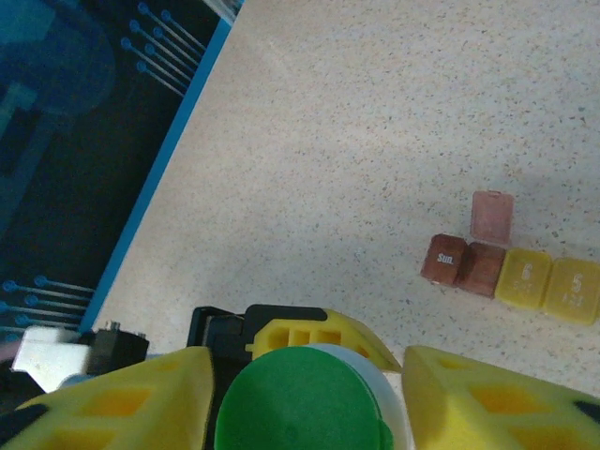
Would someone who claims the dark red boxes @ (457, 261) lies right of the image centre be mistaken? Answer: No.
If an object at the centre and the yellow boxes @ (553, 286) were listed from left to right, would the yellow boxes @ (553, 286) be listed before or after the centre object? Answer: After.
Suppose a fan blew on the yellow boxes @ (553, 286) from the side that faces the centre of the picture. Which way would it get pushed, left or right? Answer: Right.
